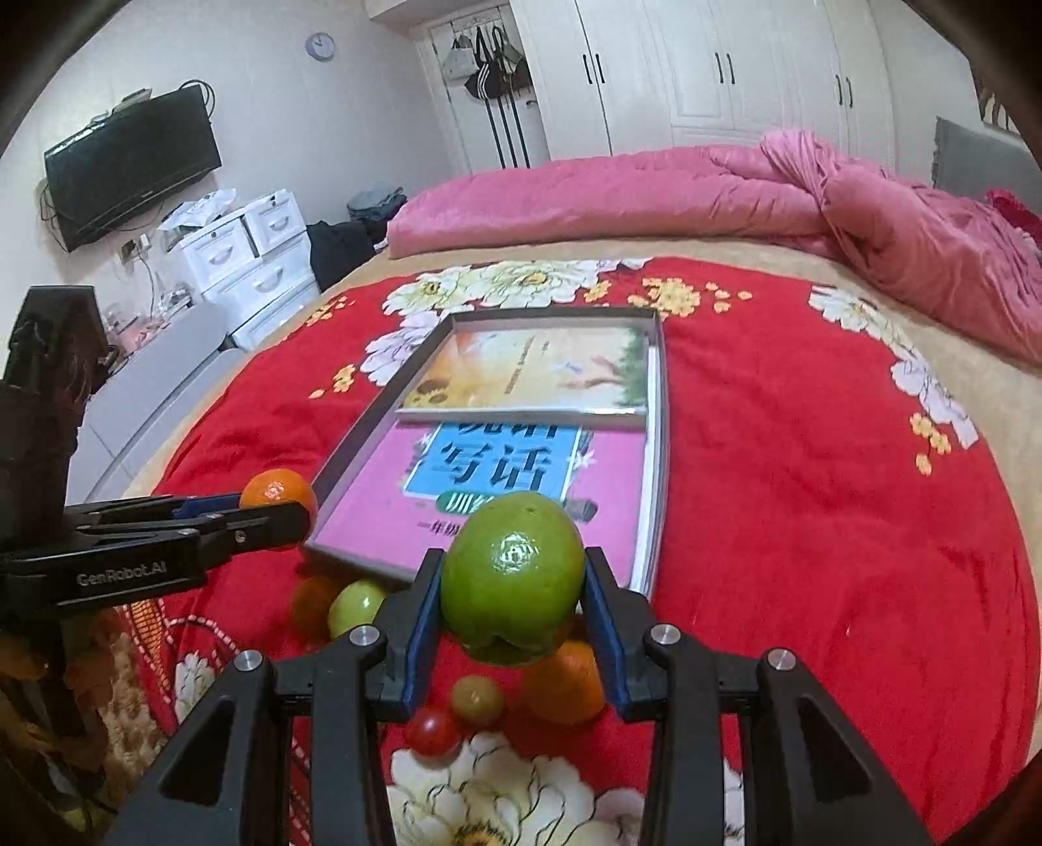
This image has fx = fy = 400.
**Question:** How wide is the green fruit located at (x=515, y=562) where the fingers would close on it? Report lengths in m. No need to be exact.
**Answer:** 0.03 meters.

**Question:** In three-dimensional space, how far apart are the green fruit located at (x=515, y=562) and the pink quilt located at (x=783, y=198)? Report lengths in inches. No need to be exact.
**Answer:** 31 inches.

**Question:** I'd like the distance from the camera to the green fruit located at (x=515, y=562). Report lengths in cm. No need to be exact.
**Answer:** 9 centimeters.

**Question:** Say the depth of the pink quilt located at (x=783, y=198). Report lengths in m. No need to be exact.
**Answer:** 0.48 meters.

